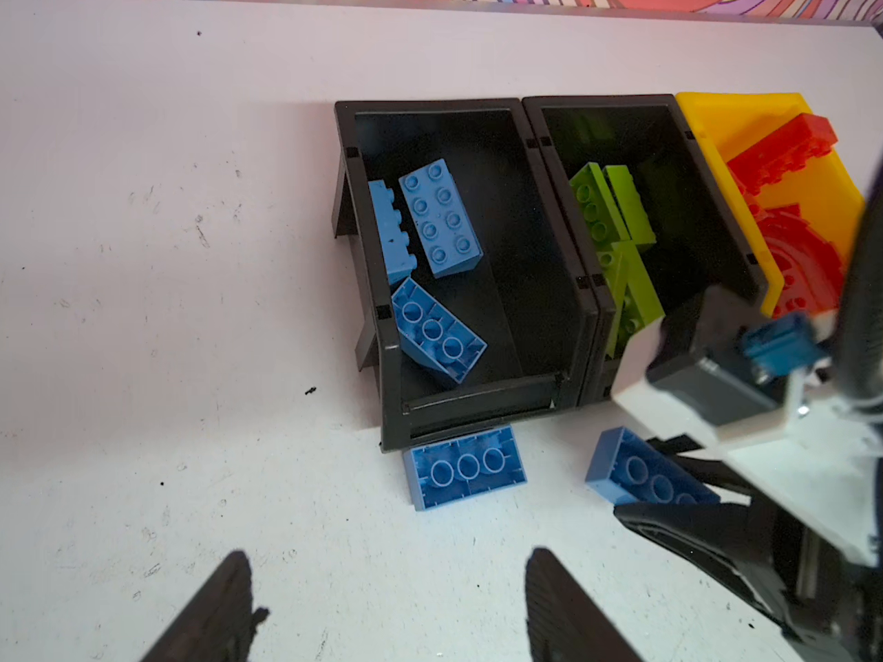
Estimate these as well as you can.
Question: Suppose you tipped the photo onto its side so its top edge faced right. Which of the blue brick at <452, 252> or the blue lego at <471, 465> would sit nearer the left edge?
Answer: the blue lego

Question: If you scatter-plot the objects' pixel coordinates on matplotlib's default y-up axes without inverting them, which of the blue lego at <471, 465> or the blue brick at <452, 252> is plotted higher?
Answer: the blue lego

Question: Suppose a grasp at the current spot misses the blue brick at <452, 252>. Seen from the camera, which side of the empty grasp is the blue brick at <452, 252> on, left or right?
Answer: right

